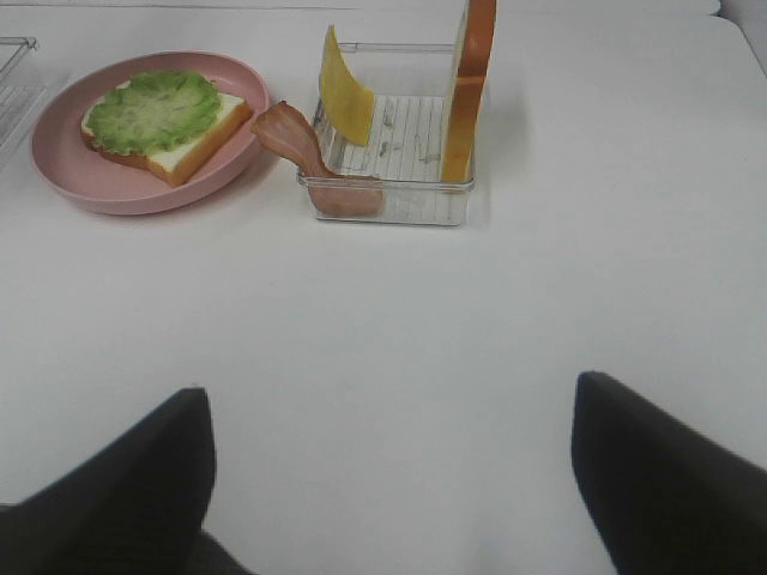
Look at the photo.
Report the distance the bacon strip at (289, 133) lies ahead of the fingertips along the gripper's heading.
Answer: About 34.8 centimetres.
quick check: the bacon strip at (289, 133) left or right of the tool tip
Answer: Left, no doubt.
